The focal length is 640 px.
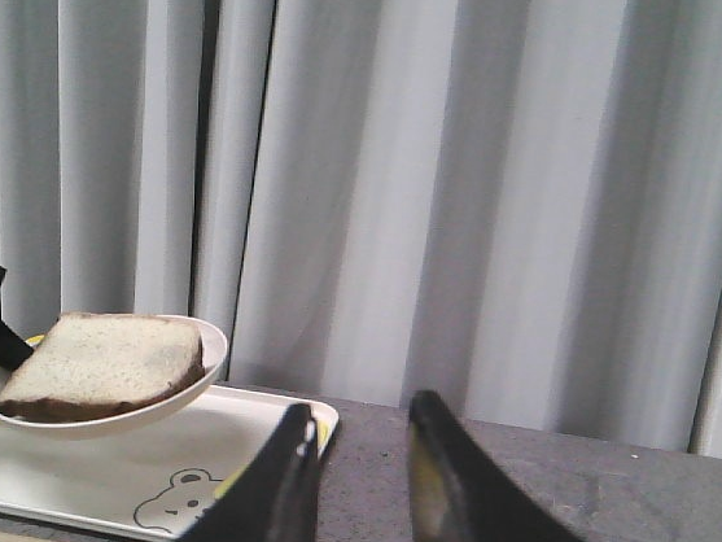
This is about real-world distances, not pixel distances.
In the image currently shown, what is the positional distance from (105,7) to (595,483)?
2.432ft

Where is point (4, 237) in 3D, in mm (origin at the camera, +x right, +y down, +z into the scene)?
(-459, -43, 824)

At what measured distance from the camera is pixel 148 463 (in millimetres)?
586

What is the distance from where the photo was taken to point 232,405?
0.72 m

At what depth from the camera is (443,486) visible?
0.270 ft

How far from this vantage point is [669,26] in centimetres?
66.3

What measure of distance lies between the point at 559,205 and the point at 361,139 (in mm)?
236

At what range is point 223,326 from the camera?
2.566 feet

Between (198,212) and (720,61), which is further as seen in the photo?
(198,212)

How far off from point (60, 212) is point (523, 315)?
583 millimetres

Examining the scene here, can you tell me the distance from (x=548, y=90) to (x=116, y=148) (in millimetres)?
517

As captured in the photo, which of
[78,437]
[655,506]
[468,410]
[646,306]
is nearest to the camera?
[78,437]

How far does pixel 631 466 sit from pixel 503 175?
1.109ft

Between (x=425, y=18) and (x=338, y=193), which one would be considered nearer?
(x=425, y=18)

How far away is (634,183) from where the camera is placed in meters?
0.70

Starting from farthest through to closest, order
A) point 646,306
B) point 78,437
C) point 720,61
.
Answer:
point 646,306
point 720,61
point 78,437

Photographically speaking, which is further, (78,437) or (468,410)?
(468,410)

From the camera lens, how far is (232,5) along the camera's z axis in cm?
69.1

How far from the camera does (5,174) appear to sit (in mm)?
805

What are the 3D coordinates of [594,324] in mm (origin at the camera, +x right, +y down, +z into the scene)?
(266, 61, 735)

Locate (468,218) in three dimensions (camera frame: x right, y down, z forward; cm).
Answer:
(12.4, -6.1, 73.8)

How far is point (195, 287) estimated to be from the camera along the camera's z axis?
790 mm

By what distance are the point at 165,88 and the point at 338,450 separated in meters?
0.44
